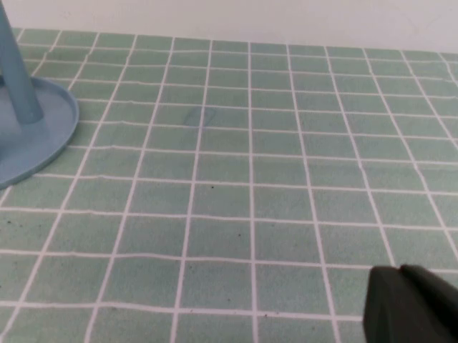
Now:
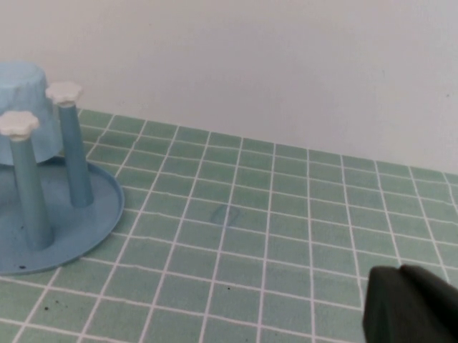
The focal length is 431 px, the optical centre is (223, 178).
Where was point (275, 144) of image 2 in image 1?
[250, 43]
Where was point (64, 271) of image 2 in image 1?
[16, 189]
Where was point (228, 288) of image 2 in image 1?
[212, 187]
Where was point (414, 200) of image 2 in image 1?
[411, 80]
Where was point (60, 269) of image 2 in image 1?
[10, 188]
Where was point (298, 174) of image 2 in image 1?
[279, 69]
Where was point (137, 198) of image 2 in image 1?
[96, 109]
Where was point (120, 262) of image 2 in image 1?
[82, 174]
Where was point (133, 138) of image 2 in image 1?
[85, 51]
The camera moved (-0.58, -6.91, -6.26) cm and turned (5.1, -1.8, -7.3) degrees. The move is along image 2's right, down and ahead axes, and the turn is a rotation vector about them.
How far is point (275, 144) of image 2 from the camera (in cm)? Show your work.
Same point in image 1: (250, 43)
Lens distortion: small
Corrected for the turn = (250, 43) rotated by (-5.1, 1.8, 7.3) degrees = (277, 89)
Disparity in y = 89 - 144 = -55 px
Pixels from centre = 89 - 178 = -89 px
Depth = (focal length * move down - pixels from centre * move ahead) / disparity = (431 * (-6.91) - (-89) * (-6.26)) / (-55) = (-2978.21 - 557.14) / (-55) = -3535.35 / (-55) = 64.3 cm
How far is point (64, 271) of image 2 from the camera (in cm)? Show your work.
Same point in image 1: (16, 189)
Lens distortion: small
Corrected for the turn = (16, 189) rotated by (-5.1, 1.8, 7.3) degrees = (30, 202)
Disparity in y = 202 - 271 = -69 px
Pixels from centre = 202 - 178 = 24 px
Depth = (focal length * move down - pixels from centre * move ahead) / disparity = (431 * (-6.91) - 24 * (-6.26)) / (-69) = (-2978.21 - (-150.24)) / (-69) = -2827.97 / (-69) = 41.0 cm
